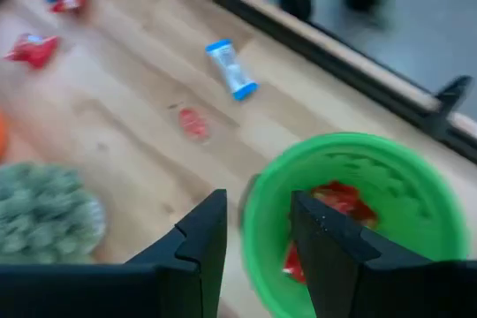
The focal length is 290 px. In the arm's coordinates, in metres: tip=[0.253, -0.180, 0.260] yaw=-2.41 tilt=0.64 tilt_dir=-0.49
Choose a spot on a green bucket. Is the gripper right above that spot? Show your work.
Green bucket: at (360, 159)
Spot straight below the gripper: (299, 219)
Error right in the image ≈ 0.063 m
Error up in the image ≈ 0.051 m
Image right, in the arm's axes = (cos(yaw), sin(yaw)) = (cos(-2.41), sin(-2.41)) = (-0.744, -0.668)
Image up, in the arm's axes = (-sin(yaw), cos(yaw)) = (0.668, -0.744)
Move = error right × image right + error up × image up = 0.063 × (-0.744, -0.668) + 0.051 × (0.668, -0.744) = (-0.013, -0.080) m
Target = tip + move = (0.253, -0.180) + (-0.013, -0.080) = (0.240, -0.260) m
Distance to move = √((-0.013)² + (-0.080)²) = 0.081 m
Lined up (within 0.02 m)? 0.081 ≥ 0.02, so no
